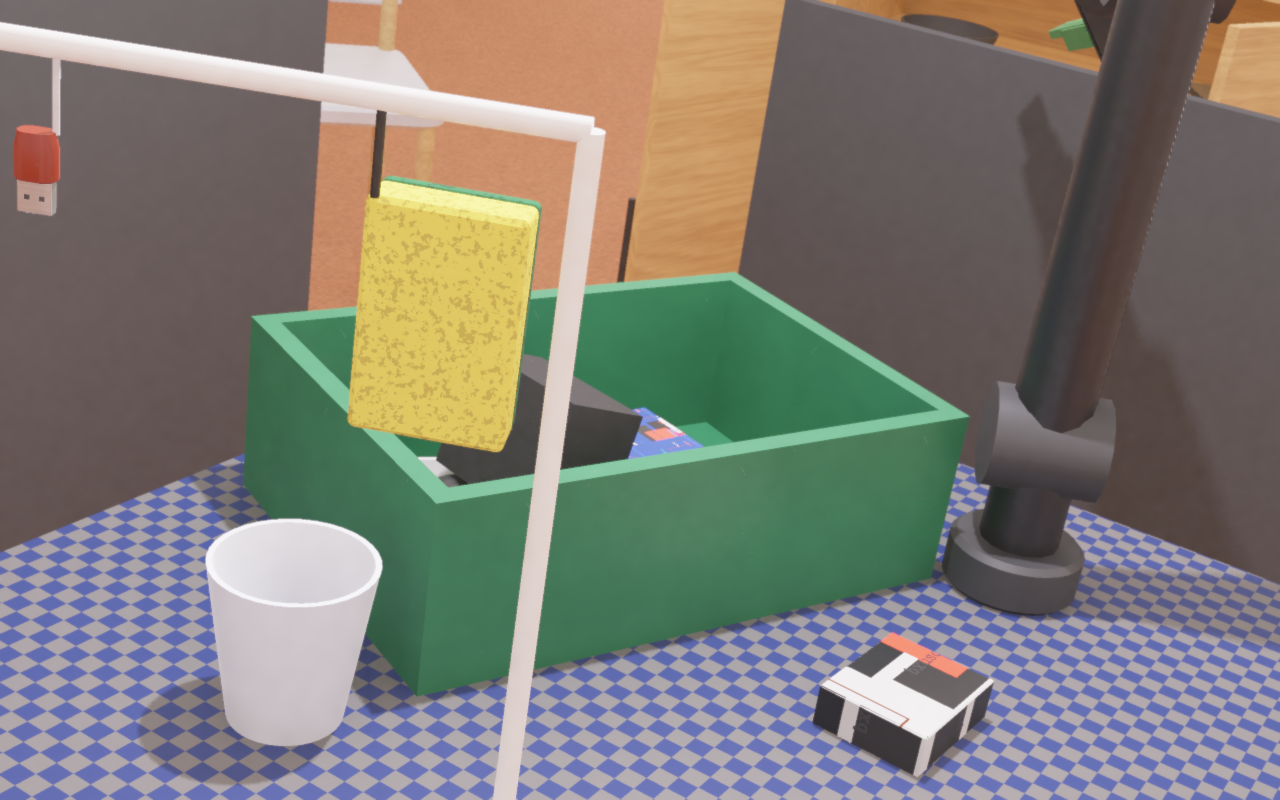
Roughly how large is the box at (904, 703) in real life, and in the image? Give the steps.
Actual size ~ 7.7 cm
Endpoints: (841, 670), (964, 734)
Size in pixels = sqrt((964 - 841)**2 + (734 - 670)**2) = 139 px
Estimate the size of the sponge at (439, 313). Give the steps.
Actual size ~ 9.0 cm
Endpoints: (424, 438), (456, 187)
Size in pixels = sqrt((456 - 424)**2 + (438 - 187)**2) = 253 px
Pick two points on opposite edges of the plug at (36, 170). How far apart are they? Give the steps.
Actual size ~ 3.1 cm
Endpoints: (36, 126), (36, 213)
Size in pixels = 213 - 126 = 87 px
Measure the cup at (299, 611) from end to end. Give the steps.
Actual size ~ 11.7 cm
Endpoints: (288, 519), (316, 740)
Size in pixels = sqrt((316 - 288)**2 + (740 - 519)**2) = 223 px
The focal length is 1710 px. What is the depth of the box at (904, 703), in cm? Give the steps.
Distance from the camera = focal length * actual size / size in pixels = 1710 * 7.7 / 139 = 94.7 cm
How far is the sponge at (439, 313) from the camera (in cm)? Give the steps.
Distance from the camera = focal length * actual size / size in pixels = 1710 * 9.0 / 253 = 60.8 cm
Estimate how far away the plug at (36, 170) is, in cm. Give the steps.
Distance from the camera = focal length * actual size / size in pixels = 1710 * 3.1 / 87 = 60.9 cm
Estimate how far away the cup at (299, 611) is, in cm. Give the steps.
Distance from the camera = focal length * actual size / size in pixels = 1710 * 11.7 / 223 = 89.7 cm
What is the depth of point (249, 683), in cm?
85.9
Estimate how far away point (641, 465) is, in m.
0.961
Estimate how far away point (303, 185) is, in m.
1.611
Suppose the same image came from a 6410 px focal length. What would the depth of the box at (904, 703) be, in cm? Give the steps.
Distance from the camera = focal length * actual size / size in pixels = 6410 * 7.7 / 139 = 355.1 cm
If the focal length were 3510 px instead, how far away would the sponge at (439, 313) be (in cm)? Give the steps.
Distance from the camera = focal length * actual size / size in pixels = 3510 * 9.0 / 253 = 124.9 cm
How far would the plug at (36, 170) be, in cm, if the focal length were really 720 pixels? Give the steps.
Distance from the camera = focal length * actual size / size in pixels = 720 * 3.1 / 87 = 25.7 cm
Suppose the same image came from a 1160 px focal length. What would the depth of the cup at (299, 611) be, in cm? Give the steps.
Distance from the camera = focal length * actual size / size in pixels = 1160 * 11.7 / 223 = 60.9 cm
